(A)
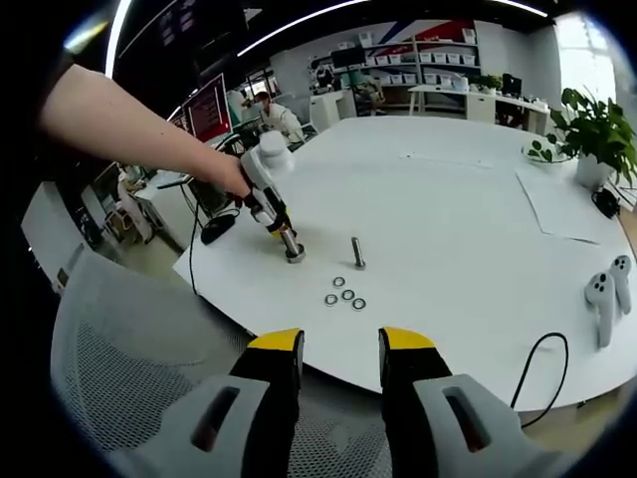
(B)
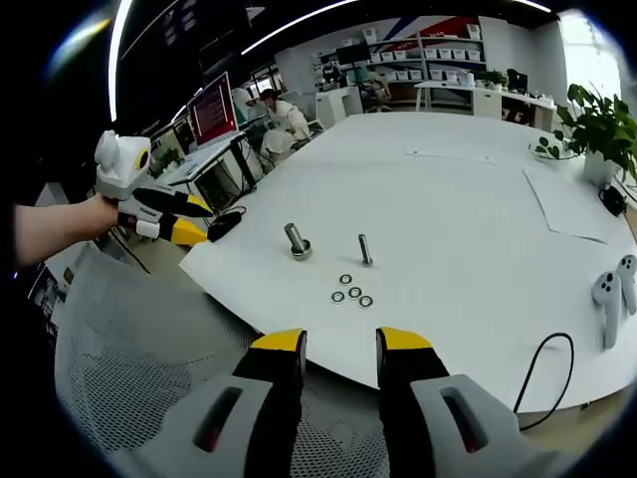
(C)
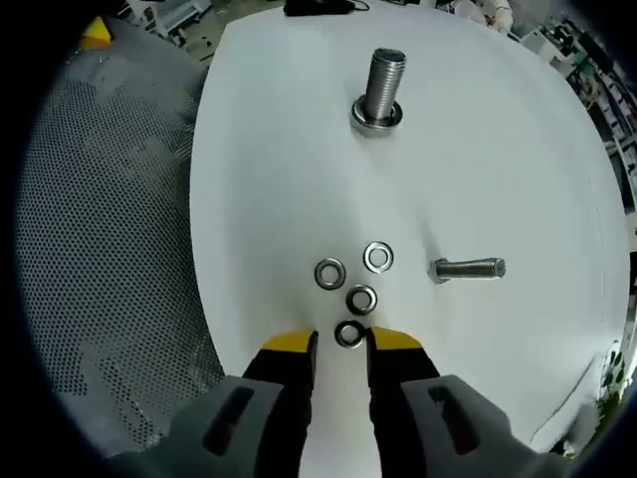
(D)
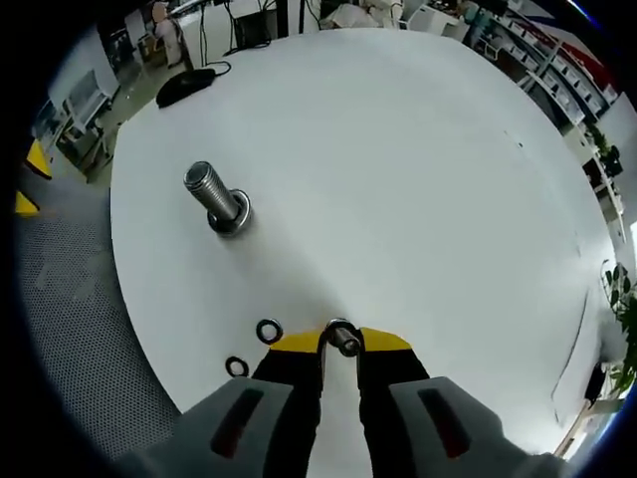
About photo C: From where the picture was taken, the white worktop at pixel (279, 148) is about 0.14 m away.
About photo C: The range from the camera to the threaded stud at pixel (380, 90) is 0.10 m.
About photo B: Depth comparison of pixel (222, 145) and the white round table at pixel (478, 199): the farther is pixel (222, 145).
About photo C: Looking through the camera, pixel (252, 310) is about 0.12 m away.
